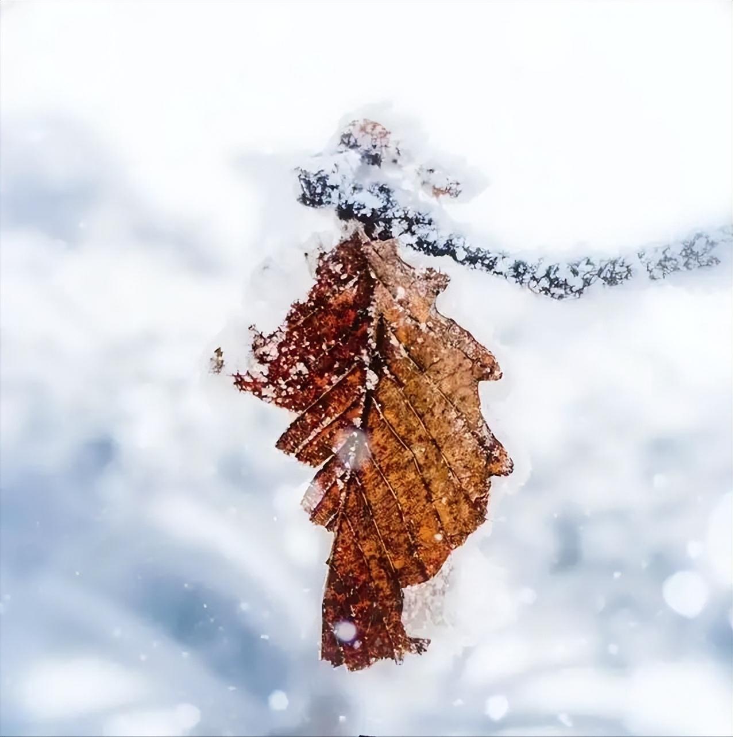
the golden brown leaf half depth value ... 0.180 m
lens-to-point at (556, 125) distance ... 0.190 m
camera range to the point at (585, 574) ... 0.200 m
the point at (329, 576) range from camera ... 0.194 m
